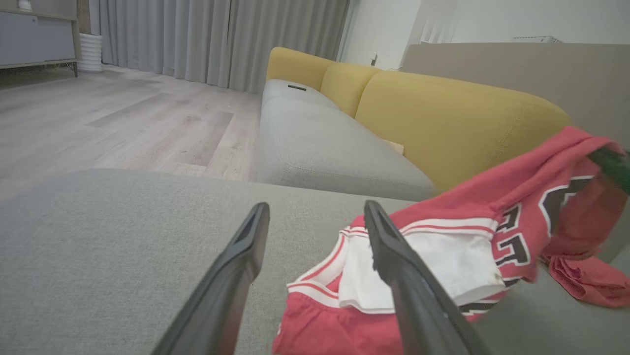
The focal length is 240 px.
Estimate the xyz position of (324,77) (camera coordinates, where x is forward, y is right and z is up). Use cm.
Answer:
(264.0, 10.6, 123.1)

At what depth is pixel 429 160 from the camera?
91.9 centimetres

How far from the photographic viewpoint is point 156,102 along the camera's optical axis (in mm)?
1984

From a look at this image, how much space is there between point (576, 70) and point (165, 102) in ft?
8.387

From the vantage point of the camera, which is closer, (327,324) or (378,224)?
(378,224)

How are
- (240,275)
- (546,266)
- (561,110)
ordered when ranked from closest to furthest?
(240,275) → (546,266) → (561,110)

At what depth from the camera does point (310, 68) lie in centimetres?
265.6

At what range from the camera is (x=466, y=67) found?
1206 mm

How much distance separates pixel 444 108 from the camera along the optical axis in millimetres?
892

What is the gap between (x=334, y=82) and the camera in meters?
2.232

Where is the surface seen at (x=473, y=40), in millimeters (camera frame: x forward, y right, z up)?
(1484, 1009, 948)

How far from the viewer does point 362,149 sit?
0.838m

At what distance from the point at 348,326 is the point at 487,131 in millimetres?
774

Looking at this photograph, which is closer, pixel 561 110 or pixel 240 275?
pixel 240 275

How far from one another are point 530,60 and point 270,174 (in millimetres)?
1092

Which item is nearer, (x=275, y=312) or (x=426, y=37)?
(x=275, y=312)

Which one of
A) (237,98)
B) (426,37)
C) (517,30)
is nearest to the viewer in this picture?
(517,30)

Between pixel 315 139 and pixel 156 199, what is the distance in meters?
0.558

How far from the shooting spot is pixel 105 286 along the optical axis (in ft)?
0.673

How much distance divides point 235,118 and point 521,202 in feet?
7.221

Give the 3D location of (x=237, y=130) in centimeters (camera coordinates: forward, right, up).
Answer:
(183.4, -59.2, 44.2)

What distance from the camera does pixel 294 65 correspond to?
2639mm

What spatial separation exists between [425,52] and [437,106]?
0.878 m
